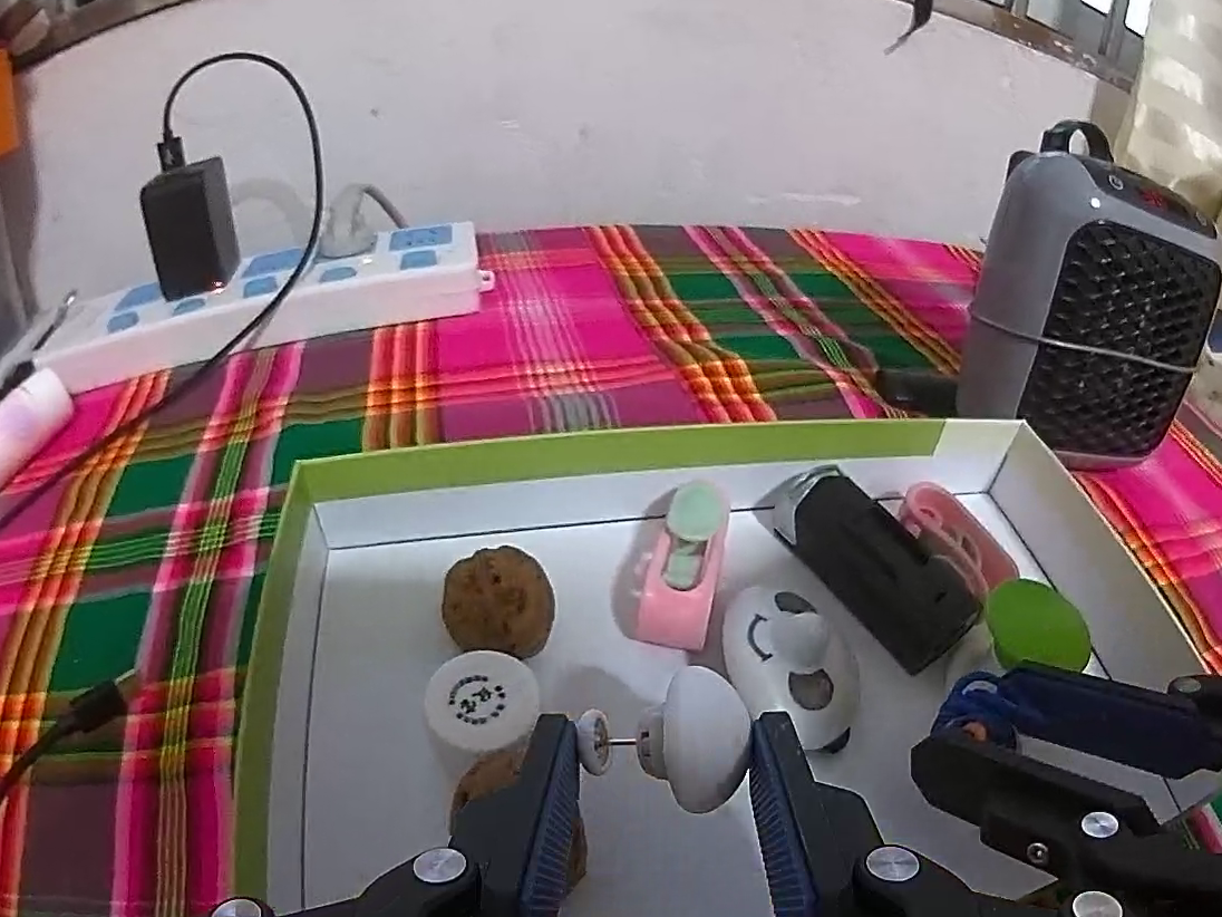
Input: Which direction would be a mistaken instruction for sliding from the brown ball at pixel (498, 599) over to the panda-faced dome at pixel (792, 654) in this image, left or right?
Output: left
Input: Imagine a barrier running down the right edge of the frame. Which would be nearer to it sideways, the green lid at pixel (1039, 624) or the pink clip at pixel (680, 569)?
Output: the green lid
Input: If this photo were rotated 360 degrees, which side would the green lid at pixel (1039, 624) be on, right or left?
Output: right
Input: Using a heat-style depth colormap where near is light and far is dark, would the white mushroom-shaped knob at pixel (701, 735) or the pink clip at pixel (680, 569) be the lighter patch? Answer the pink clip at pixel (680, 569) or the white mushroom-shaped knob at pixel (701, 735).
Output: the white mushroom-shaped knob
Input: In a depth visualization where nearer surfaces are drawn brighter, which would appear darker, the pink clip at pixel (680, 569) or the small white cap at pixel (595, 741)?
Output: the pink clip
